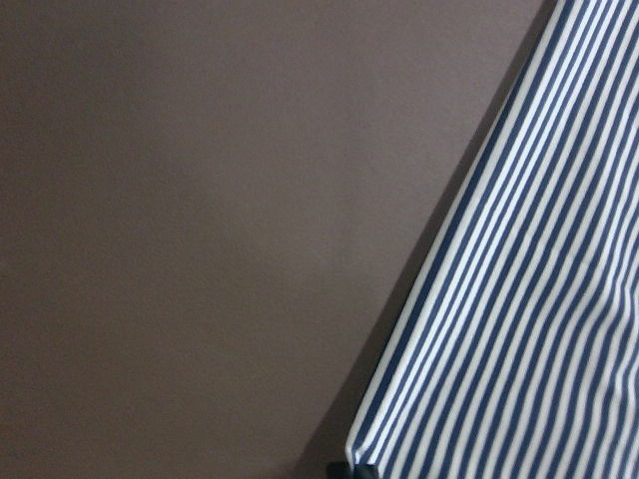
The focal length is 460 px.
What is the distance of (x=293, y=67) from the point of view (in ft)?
0.530

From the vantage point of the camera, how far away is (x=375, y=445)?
16.1 cm

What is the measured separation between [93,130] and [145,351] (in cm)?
7.2

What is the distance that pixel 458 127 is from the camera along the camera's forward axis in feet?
0.572

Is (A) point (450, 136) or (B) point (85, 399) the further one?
(A) point (450, 136)

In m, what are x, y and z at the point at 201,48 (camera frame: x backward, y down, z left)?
(-0.155, -0.065, 0.040)

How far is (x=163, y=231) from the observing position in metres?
0.151

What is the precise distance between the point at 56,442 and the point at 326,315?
93 mm

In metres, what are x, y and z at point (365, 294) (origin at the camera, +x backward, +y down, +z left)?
(-0.165, 0.019, -0.016)

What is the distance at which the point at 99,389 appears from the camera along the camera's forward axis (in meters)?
0.145

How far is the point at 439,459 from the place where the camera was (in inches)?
6.58

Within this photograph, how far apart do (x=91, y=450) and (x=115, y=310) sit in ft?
0.144

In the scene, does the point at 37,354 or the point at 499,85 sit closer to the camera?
the point at 37,354

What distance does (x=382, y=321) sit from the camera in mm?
166

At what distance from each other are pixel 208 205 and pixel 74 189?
0.041 meters

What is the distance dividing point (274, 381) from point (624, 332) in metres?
0.140

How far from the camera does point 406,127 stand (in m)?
0.170

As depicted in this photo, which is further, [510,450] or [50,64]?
[510,450]

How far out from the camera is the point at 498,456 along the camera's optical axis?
0.567 feet

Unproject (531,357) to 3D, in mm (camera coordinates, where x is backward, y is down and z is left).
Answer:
(-177, 44, -81)

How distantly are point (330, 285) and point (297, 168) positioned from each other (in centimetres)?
4.3
